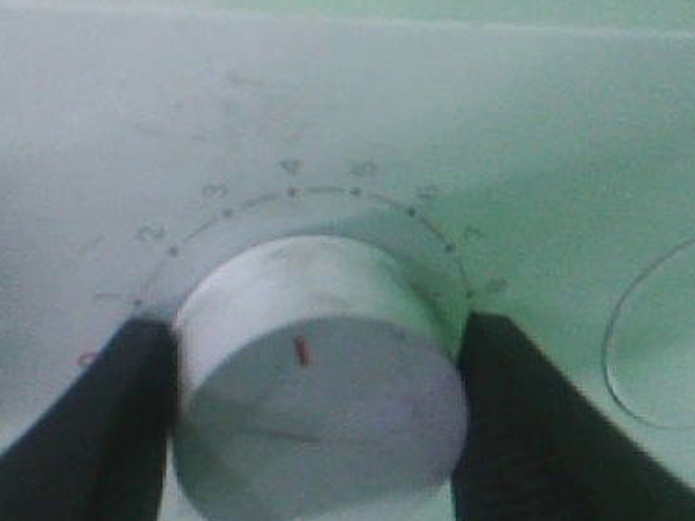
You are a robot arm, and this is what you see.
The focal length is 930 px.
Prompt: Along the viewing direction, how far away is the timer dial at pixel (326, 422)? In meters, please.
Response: I'd estimate 0.109 meters.

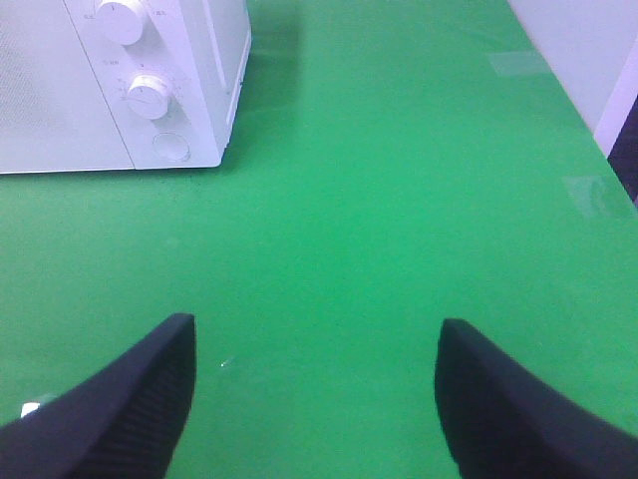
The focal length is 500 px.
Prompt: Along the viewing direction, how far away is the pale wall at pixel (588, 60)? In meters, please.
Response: I'd estimate 0.591 meters.

